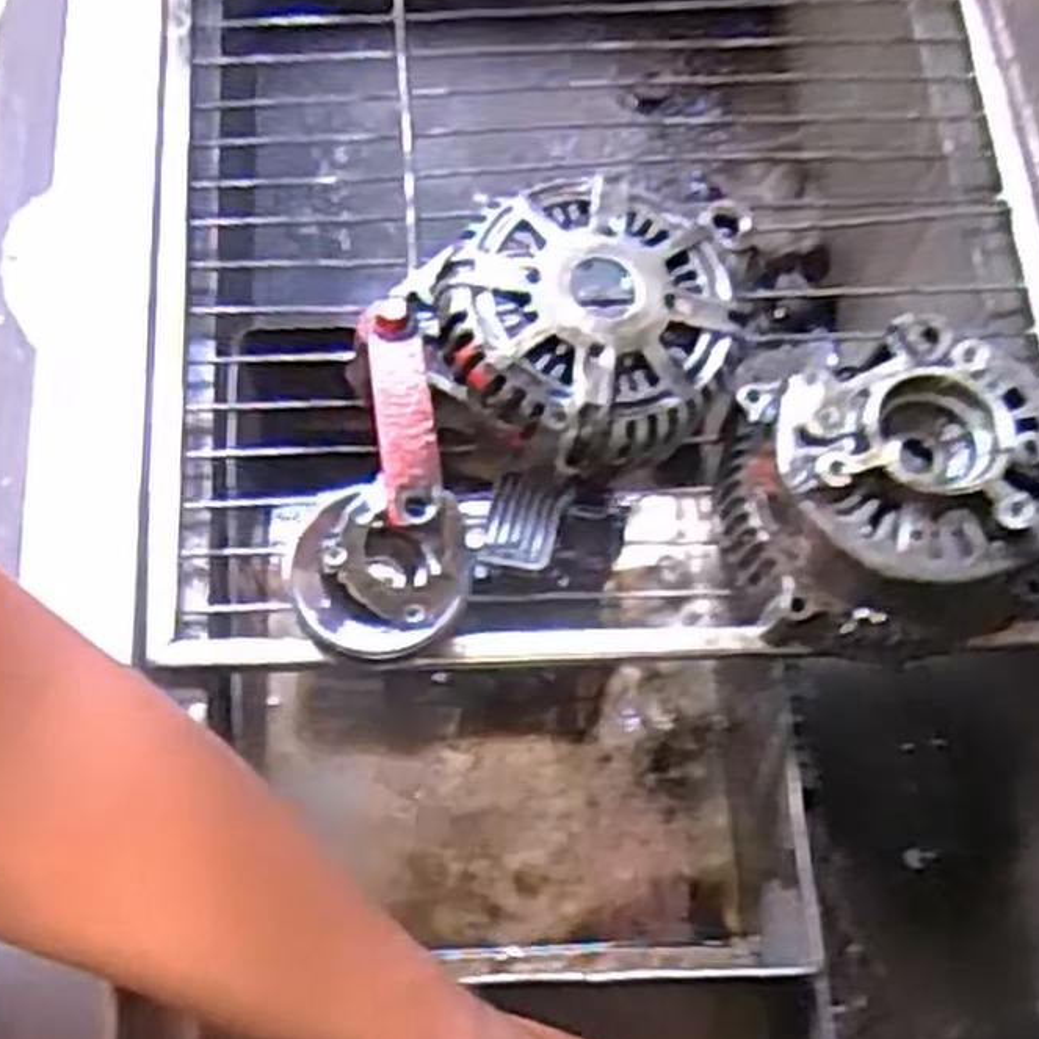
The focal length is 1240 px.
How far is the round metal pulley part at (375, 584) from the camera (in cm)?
53.7
